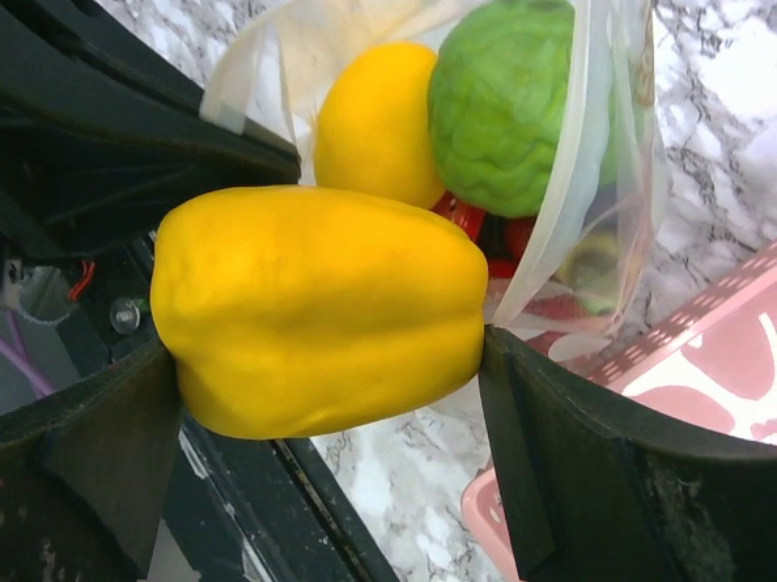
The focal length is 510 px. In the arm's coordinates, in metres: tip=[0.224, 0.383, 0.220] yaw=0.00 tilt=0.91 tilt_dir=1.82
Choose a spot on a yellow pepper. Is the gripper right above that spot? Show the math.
Yellow pepper: at (315, 310)
Where the gripper would land: (342, 338)
Gap right in the image ≈ 0.005 m (as if seen from straight overhead; perspective puts the point's pixel left of the landing spot)
Gap up in the image ≈ 0.010 m
Image right, in the arm's axes = (cos(yaw), sin(yaw)) = (cos(0.00), sin(0.00)) = (1.000, 0.000)
Image up, in the arm's axes = (-sin(yaw), cos(yaw)) = (0.000, 1.000)
Move = gap right × image right + gap up × image up = 0.005 × (1.000, 0.000) + 0.010 × (0.000, 1.000) = (0.005, 0.010) m
Target = tip + move = (0.224, 0.383) + (0.005, 0.010) = (0.229, 0.393) m
Distance to move = √(0.005² + 0.010²) = 0.011 m
Lined up (within 0.02 m)? 0.011 < 0.02, so yes
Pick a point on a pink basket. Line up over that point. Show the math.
Pink basket: at (679, 372)
Where the gripper would land: (342, 338)
Gap right in the image ≈ 0.134 m
Gap up in the image ≈ -0.042 m
Image right, in the arm's axes = (cos(yaw), sin(yaw)) = (cos(0.00), sin(0.00)) = (1.000, 0.000)
Image up, in the arm's axes = (-sin(yaw), cos(yaw)) = (0.000, 1.000)
Move = gap right × image right + gap up × image up = 0.134 × (1.000, 0.000) + (-0.042) × (0.000, 1.000) = (0.134, -0.042) m
Target = tip + move = (0.224, 0.383) + (0.134, -0.042) = (0.358, 0.341) m
Distance to move = √(0.134² + (-0.042)²) = 0.140 m
Lined up already (within 0.02 m)? 0.140 ≥ 0.02, so no
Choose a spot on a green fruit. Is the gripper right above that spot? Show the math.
Green fruit: at (499, 77)
Where the gripper would land: (342, 338)
Gap right in the image ≈ 0.045 m
Gap up in the image ≈ 0.077 m
Image right, in the arm's axes = (cos(yaw), sin(yaw)) = (cos(0.00), sin(0.00)) = (1.000, 0.000)
Image up, in the arm's axes = (-sin(yaw), cos(yaw)) = (0.000, 1.000)
Move = gap right × image right + gap up × image up = 0.045 × (1.000, 0.000) + 0.077 × (0.000, 1.000) = (0.045, 0.077) m
Target = tip + move = (0.224, 0.383) + (0.045, 0.077) = (0.269, 0.460) m
Distance to move = √(0.045² + 0.077²) = 0.089 m
Lined up (within 0.02 m)? 0.089 ≥ 0.02, so no
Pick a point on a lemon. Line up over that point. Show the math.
Lemon: at (372, 127)
Where the gripper would land: (342, 338)
Gap right in the image ≈ -0.005 m (as if seen from straight overhead; perspective puts the point's pixel right of the landing spot)
Gap up in the image ≈ 0.075 m
Image right, in the arm's axes = (cos(yaw), sin(yaw)) = (cos(0.00), sin(0.00)) = (1.000, 0.000)
Image up, in the arm's axes = (-sin(yaw), cos(yaw)) = (0.000, 1.000)
Move = gap right × image right + gap up × image up = -0.005 × (1.000, 0.000) + 0.075 × (0.000, 1.000) = (-0.005, 0.075) m
Target = tip + move = (0.224, 0.383) + (-0.005, 0.075) = (0.219, 0.458) m
Distance to move = √((-0.005)² + 0.075²) = 0.075 m
Lined up already (within 0.02 m)? 0.075 ≥ 0.02, so no
